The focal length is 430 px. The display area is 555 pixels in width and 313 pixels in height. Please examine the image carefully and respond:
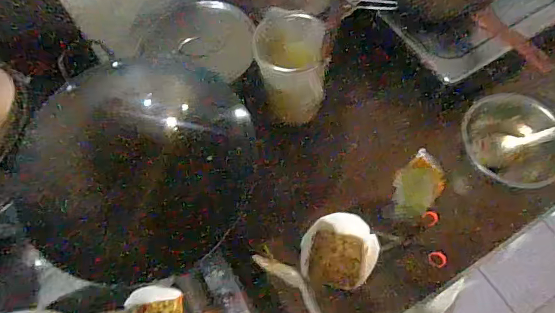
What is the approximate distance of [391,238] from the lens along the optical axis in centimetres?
86.7

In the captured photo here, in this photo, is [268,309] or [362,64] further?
[362,64]

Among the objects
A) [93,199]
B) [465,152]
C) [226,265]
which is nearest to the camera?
[93,199]

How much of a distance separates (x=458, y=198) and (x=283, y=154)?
14.42 inches

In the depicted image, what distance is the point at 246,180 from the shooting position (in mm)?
843

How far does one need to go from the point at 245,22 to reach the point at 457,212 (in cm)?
59.8

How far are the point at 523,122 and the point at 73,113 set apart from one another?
0.883 m

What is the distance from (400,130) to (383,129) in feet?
0.112

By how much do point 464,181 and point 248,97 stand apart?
47.1cm

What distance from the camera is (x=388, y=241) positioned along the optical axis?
865 millimetres

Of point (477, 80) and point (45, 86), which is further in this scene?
point (477, 80)

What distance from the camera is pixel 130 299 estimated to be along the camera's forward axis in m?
0.785

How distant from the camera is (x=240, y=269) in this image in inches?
31.17

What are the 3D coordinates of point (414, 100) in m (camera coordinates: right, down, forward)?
(0.294, -0.120, 0.913)

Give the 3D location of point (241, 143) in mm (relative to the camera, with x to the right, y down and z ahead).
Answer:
(-72, -25, 850)

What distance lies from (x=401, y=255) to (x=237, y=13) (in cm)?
61.3

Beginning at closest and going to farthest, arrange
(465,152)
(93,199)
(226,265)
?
(93,199) < (226,265) < (465,152)

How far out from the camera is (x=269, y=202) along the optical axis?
85.2cm

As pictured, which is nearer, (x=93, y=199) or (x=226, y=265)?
(x=93, y=199)

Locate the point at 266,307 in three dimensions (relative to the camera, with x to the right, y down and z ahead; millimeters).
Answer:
(-20, 279, 785)

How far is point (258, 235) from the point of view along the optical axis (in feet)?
2.714

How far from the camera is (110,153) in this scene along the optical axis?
724mm

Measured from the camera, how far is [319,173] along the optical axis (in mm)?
902
